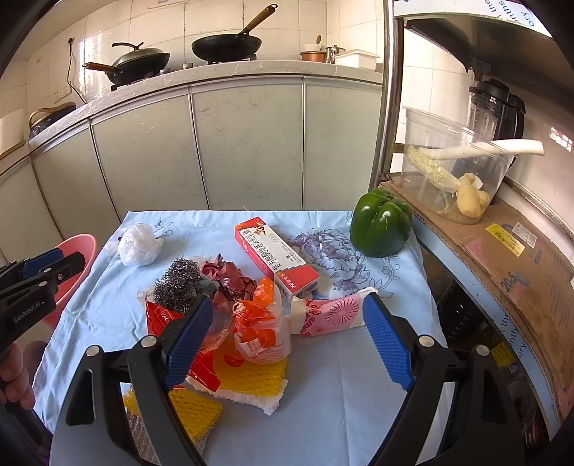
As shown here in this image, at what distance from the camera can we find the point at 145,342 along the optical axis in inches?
2.57

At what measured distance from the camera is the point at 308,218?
1.146 feet

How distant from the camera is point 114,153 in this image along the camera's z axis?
0.573 m

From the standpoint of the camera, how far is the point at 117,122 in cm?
51.5

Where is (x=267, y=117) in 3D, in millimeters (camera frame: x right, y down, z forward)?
(-69, -424, 703)

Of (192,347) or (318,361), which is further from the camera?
(318,361)

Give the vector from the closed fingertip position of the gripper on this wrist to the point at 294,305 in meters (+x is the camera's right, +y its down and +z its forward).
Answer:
(0.005, 0.027, 0.067)

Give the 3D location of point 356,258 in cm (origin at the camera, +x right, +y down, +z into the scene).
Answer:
(9.6, 3.1, 29.7)

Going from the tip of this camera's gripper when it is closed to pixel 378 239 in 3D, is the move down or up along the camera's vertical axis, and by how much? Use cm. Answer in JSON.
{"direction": "up", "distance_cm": 3.2}

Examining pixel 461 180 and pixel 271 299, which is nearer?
pixel 271 299

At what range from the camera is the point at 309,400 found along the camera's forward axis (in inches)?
6.11

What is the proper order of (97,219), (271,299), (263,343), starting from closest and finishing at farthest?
(263,343), (271,299), (97,219)

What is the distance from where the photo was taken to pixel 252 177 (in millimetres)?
829

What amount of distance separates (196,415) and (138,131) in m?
0.806

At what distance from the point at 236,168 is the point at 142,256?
0.594m

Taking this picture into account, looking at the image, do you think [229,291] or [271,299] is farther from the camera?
[229,291]

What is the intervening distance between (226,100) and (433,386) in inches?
31.72

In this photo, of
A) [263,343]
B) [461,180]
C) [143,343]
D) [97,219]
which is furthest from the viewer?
[97,219]

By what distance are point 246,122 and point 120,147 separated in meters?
0.474

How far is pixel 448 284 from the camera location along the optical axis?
1.635 ft

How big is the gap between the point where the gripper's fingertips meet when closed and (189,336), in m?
0.065

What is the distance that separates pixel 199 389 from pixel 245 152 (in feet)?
2.486

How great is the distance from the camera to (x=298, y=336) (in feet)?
0.688

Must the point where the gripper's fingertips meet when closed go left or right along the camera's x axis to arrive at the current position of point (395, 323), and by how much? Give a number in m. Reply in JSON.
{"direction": "right", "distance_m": 0.046}

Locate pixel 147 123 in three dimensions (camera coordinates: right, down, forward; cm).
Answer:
(-47.5, -38.4, 56.8)

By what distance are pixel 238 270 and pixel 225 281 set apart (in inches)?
0.81

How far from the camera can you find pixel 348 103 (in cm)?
74.7
